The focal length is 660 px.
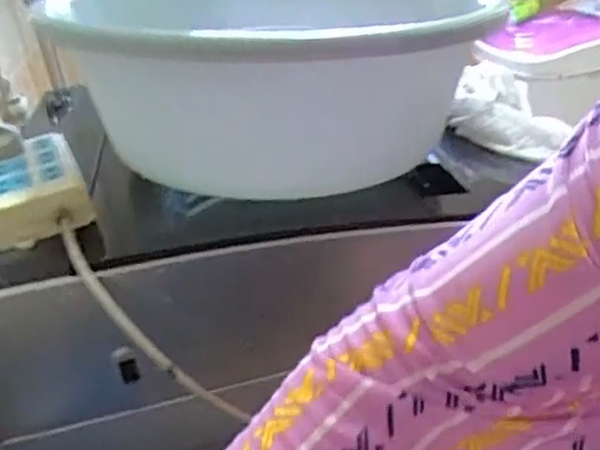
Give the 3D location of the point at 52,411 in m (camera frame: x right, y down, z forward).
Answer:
(-0.181, 0.137, 0.491)

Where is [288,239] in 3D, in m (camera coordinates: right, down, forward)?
(-0.008, 0.010, 0.461)

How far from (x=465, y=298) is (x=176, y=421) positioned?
0.332 m

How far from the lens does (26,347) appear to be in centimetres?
46.8

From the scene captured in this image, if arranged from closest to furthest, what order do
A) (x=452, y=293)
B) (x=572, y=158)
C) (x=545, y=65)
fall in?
1. (x=572, y=158)
2. (x=452, y=293)
3. (x=545, y=65)

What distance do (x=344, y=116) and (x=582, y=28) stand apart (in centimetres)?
152.9

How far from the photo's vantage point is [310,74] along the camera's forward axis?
1.372 ft

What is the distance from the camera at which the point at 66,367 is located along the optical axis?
18.79 inches

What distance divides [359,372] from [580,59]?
5.522ft

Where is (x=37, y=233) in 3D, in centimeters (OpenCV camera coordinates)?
(-19.4, 0.6, 49.6)

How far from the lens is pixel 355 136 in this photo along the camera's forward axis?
0.526 m

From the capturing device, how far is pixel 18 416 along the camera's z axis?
48.9cm

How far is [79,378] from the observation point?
48.2 cm

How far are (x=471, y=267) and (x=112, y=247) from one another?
1.145 feet

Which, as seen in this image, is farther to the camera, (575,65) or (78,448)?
(575,65)

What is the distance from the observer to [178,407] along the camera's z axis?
495mm

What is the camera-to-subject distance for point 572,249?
20.2 cm

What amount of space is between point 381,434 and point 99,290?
24.4cm

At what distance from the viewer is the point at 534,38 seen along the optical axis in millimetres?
1689

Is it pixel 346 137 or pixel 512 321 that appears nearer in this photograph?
pixel 512 321

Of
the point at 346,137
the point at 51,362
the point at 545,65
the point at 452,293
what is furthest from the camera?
the point at 545,65

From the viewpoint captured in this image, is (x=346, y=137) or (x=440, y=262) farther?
(x=346, y=137)

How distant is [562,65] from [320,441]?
5.504ft
